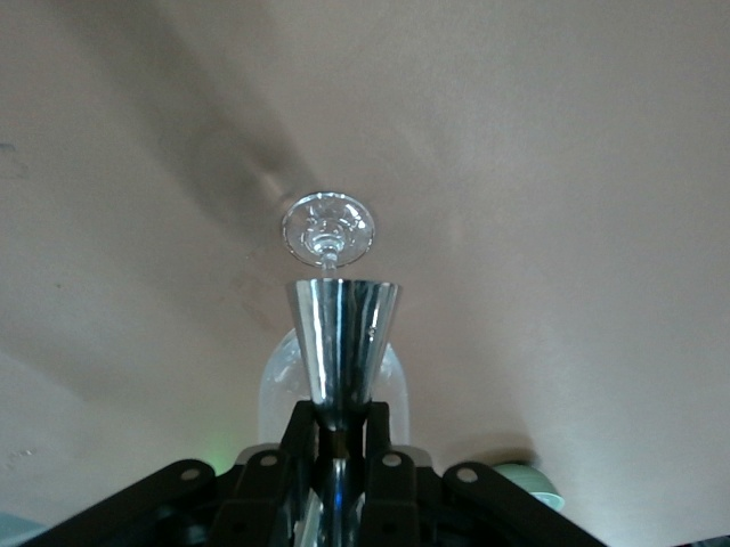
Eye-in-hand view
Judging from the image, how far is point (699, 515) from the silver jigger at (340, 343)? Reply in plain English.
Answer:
They're about 112.7cm apart.
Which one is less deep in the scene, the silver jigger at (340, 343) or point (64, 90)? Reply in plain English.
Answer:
The silver jigger at (340, 343) is closer.
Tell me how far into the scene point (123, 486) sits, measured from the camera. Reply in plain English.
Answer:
The camera is 60.2cm from point (123, 486).
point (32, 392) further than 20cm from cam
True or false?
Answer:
True.
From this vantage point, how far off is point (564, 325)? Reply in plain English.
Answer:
It's 43.4cm away.
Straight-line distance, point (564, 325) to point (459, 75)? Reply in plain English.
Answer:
I get 27.7cm.
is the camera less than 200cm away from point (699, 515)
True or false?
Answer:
True.
